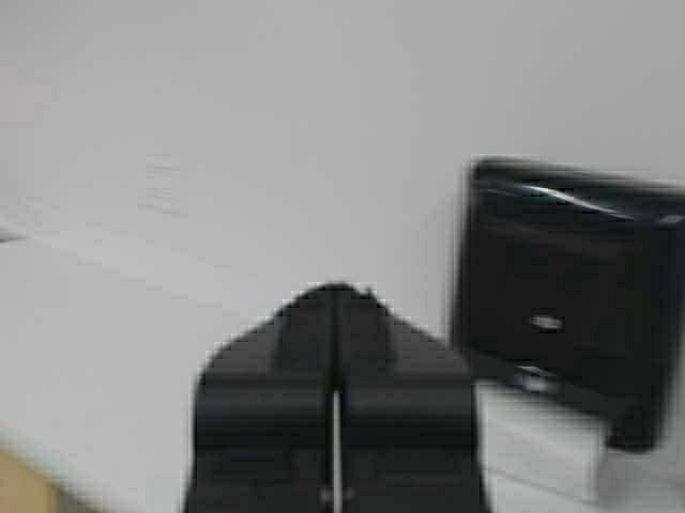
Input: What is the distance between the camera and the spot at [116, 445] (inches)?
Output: Maybe 37.3 in.
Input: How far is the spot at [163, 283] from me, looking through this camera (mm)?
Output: The spot at [163, 283] sits about 1554 mm away.
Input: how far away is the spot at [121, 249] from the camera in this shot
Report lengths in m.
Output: 1.601 m or so.
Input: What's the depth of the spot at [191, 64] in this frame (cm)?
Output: Somewhere near 136.7 cm.
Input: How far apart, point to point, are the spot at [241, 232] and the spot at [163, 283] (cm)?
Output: Roughly 26.8 cm.
